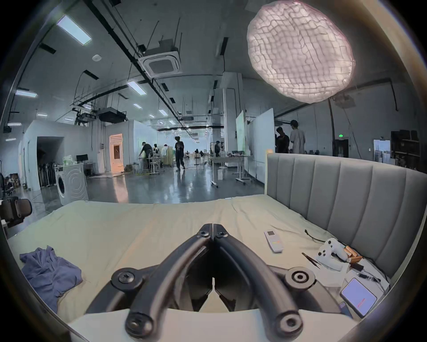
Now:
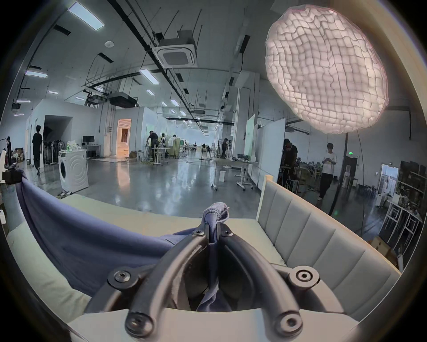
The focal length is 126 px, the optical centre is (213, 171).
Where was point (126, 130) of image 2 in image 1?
[118, 146]
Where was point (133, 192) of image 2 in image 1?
[134, 200]
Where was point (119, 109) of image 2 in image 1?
[109, 125]
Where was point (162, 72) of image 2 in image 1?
[148, 82]
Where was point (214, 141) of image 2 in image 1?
[206, 147]
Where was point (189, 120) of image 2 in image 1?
[179, 129]
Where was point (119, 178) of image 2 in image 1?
[116, 192]
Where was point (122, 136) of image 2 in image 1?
[115, 153]
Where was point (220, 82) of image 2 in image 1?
[204, 87]
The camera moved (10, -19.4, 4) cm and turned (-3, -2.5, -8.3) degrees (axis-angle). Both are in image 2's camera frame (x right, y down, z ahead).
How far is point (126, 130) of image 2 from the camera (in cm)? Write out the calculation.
Match in image 1: (118, 146)
Lens distortion: too large to triangulate
Depth: about 606.3 cm
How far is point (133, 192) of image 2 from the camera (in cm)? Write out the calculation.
Match in image 1: (134, 200)
Lens distortion: too large to triangulate
Depth: about 233.4 cm
